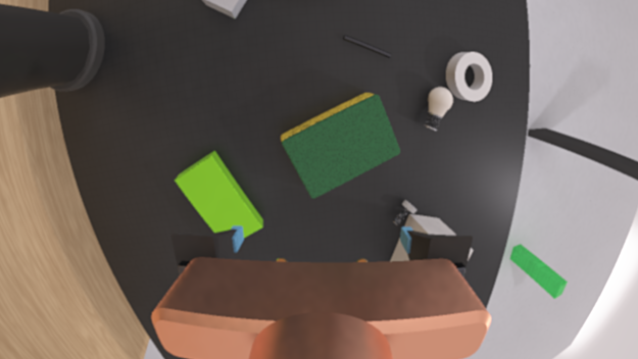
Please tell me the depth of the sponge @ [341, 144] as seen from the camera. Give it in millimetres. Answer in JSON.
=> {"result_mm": 281}
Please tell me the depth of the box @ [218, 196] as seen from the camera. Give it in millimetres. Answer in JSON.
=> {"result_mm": 288}
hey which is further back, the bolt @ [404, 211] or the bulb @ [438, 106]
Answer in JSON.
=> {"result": "bolt"}
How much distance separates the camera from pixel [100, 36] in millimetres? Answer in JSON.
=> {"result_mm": 216}
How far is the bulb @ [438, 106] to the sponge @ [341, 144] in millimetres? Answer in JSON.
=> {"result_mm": 118}
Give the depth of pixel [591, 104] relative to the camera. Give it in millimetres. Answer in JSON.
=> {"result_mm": 1488}
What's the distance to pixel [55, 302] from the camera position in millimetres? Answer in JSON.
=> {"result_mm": 306}
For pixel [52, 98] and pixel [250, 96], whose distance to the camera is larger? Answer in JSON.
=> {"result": "pixel [52, 98]"}
